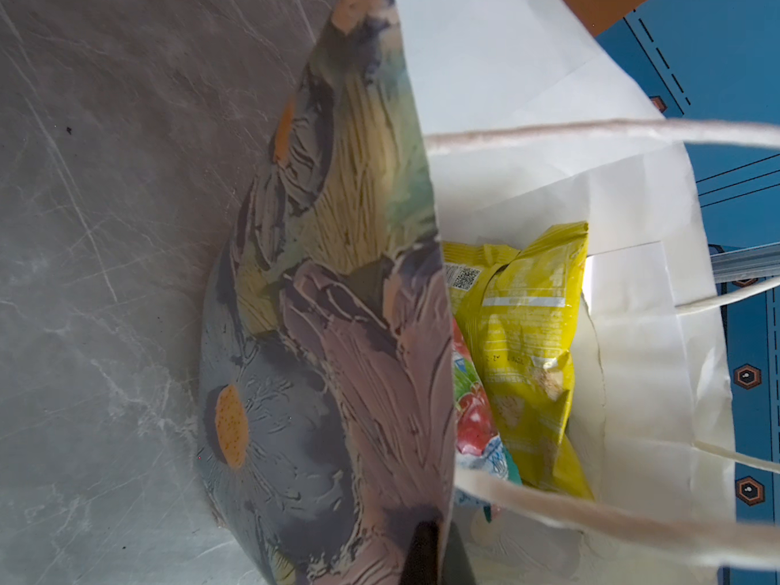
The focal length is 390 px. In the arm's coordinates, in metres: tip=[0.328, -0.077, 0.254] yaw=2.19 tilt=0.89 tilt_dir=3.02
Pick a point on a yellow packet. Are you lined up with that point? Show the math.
Yellow packet: at (526, 342)
Going straight down, the gripper lands at: (228, 438)
Offset right in the picture ≈ 0.093 m
Offset up in the picture ≈ 0.055 m
Picture right, in the arm's axes = (cos(yaw), sin(yaw)) = (cos(2.19), sin(2.19)) = (-0.580, 0.814)
Picture up, in the arm's axes = (-sin(yaw), cos(yaw)) = (-0.814, -0.580)
Move = offset right · picture right + offset up · picture up = 0.093 · (-0.580, 0.814) + 0.055 · (-0.814, -0.580) = (-0.099, 0.044) m
Goal = tip + move = (0.328, -0.077) + (-0.099, 0.044) = (0.229, -0.033) m
Distance to move = √((-0.099)² + 0.044²) = 0.108 m
Lined up (within 0.02 m)? 0.108 ≥ 0.02, so no
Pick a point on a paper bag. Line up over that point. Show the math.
Paper bag: at (329, 342)
Going straight down, the gripper lands at: (228, 438)
Offset right in the picture ≈ -0.022 m (as if seen from straight overhead; perspective puts the point's pixel right of the landing spot)
Offset up in the picture ≈ 0.047 m
Picture right, in the arm's axes = (cos(yaw), sin(yaw)) = (cos(2.19), sin(2.19)) = (-0.580, 0.814)
Picture up, in the arm's axes = (-sin(yaw), cos(yaw)) = (-0.814, -0.580)
Move = offset right · picture right + offset up · picture up = -0.022 · (-0.580, 0.814) + 0.047 · (-0.814, -0.580) = (-0.025, -0.045) m
Goal = tip + move = (0.328, -0.077) + (-0.025, -0.045) = (0.303, -0.122) m
Distance to move = √((-0.025)² + (-0.045)²) = 0.051 m
Already lined up (within 0.02 m)? 0.051 ≥ 0.02, so no
